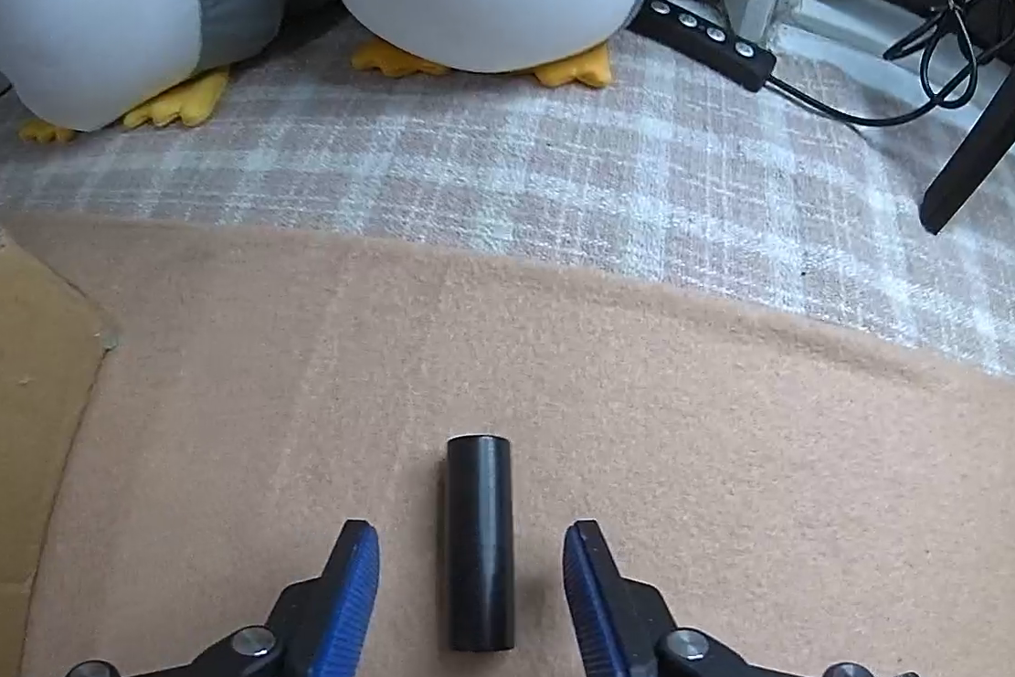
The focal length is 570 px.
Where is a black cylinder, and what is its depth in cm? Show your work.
Position in the image: (478, 462)
Edge pixels: (479, 436), (479, 651)
Size in pixels = 651 - 436 = 215 px
Real size ≈ 5.1 cm
Distance from the camera = focal length · real size / size in pixels = 570 · 5.1 / 215 = 13.5 cm
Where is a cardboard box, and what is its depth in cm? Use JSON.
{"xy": [6, 354], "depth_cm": 12.1}
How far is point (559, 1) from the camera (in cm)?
15.1
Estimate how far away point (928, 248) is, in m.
0.159
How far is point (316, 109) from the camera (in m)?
0.203
